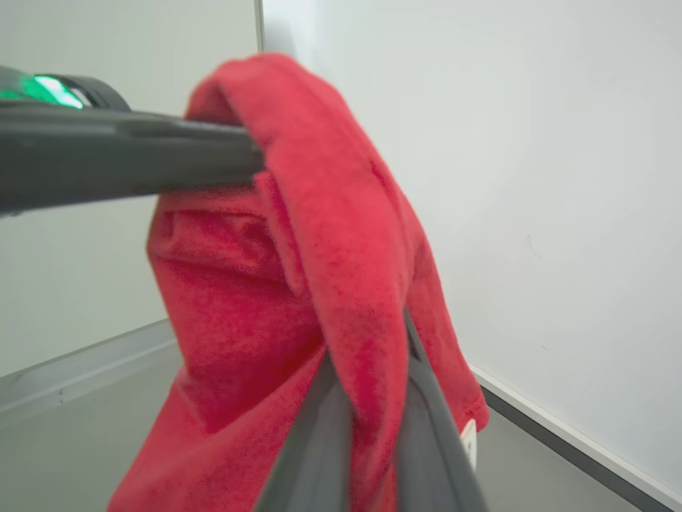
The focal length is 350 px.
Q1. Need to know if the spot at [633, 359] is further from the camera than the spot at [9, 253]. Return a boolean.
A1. False

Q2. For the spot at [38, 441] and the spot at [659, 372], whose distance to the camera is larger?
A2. The spot at [38, 441].

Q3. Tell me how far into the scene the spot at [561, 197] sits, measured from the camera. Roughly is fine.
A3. Roughly 48 centimeters.

